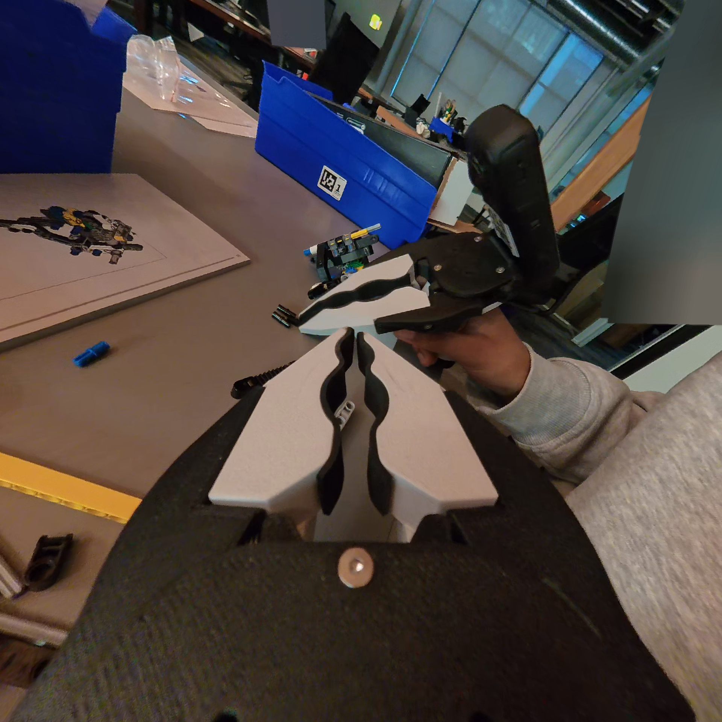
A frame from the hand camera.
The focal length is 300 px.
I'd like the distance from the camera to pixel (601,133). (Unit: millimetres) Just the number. 4337
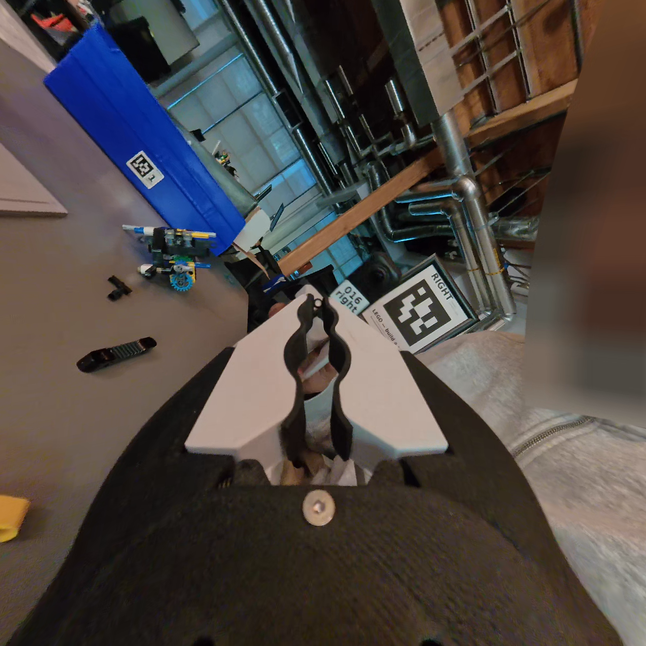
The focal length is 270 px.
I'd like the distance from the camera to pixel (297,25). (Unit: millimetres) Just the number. 3618
